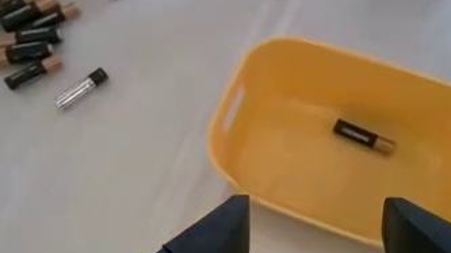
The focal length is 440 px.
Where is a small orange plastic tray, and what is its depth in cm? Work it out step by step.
Position in the image: (248, 144)
Endpoints: (326, 229), (380, 61)
Size in the image = sqrt((380 - 326)^2 + (229 - 61)^2) = 176 px
Real size: about 11.2 cm
Distance from the camera = focal length * real size / size in the image = 440 * 11.2 / 176 = 28.0 cm
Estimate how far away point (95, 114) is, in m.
0.33
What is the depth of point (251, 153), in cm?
30.6
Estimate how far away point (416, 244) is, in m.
0.08
